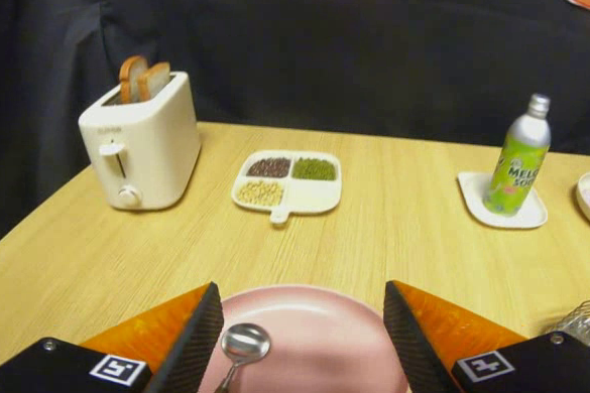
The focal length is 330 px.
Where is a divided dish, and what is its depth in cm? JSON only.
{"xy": [288, 183], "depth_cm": 50.2}
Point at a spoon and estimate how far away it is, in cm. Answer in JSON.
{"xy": [227, 383], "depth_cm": 21.4}
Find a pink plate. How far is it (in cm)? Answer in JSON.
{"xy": [321, 383], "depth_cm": 22.1}
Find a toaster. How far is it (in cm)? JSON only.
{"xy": [141, 146], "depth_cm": 38.4}
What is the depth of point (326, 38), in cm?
67.4
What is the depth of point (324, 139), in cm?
68.5
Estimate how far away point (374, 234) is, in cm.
41.9
